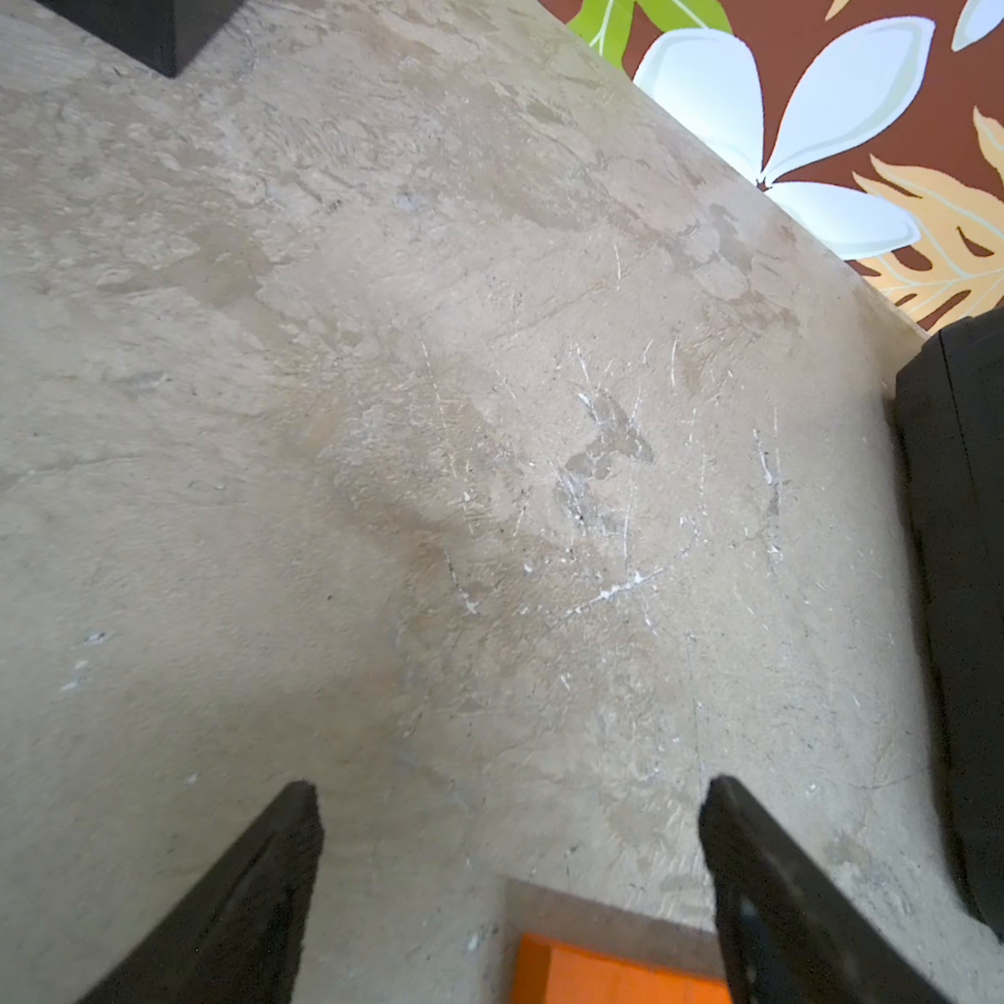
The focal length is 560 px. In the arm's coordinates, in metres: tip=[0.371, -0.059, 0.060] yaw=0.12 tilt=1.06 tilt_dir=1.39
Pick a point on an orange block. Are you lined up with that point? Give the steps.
Orange block: at (561, 974)
Spot straight below the gripper: (424, 817)
Offset right in the image: about 0.029 m
Offset up in the image: about -0.028 m
Image right, in the arm's axes = (cos(yaw), sin(yaw)) = (cos(0.12), sin(0.12)) = (0.993, 0.120)
Image up, in the arm's axes = (-sin(yaw), cos(yaw)) = (-0.120, 0.993)
Move = offset right * image right + offset up * image up = 0.029 * (0.993, 0.120) + (-0.028) * (-0.120, 0.993) = (0.032, -0.024) m
Target = tip + move = (0.371, -0.059) + (0.032, -0.024) = (0.403, -0.083) m
Length of the move = sqrt(0.032^2 + (-0.024)^2) = 0.040 m
Lined up (within 0.02 m)? 0.040 >= 0.02, so no
